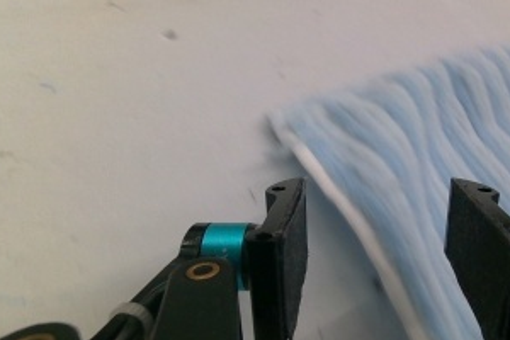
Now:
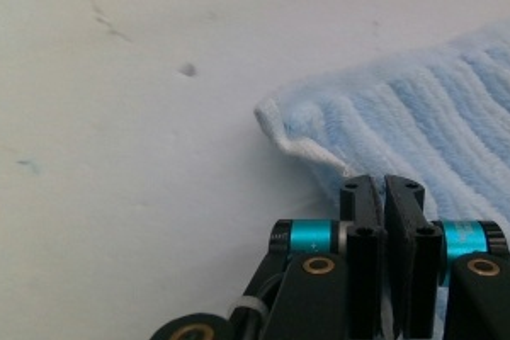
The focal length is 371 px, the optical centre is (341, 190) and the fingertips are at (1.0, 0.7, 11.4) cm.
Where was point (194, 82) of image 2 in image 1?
[175, 44]
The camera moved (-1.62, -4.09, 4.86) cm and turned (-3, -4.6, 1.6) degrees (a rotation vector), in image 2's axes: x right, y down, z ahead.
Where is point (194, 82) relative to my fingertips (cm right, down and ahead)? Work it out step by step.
In image 1: (175, 44)
Lens distortion: small
With the camera's turn undone = (175, 44) rotated by (3, 4.6, -1.6) degrees = (202, 31)
Disparity in y = 31 − 82 = -51 px
Pixels from centre = 31 − 190 = -159 px
Depth = (focal length × move down − pixels from centre × move ahead) / disparity = (371 × (-4.09) − (-159) × 4.86) / (-51) = (-1517.39 − (-772.74)) / (-51) = -744.65 / (-51) = 14.6 cm
Right of the camera = (x − centre x) × depth / focal length = (194 − 341) × 14.6 / 371 = -5.8 cm
Down from the camera = (y − centre y) × depth / focal length = (82 − 190) × 14.6 / 371 = -4.3 cm
Offset = (right, down, depth) − fingertips = (-5.8, -4.3, 14.6) − (1.0, 0.7, 11.4) = (-6.8, -5.0, 3.2) cm
Would the fingertips close on that exact spot? no
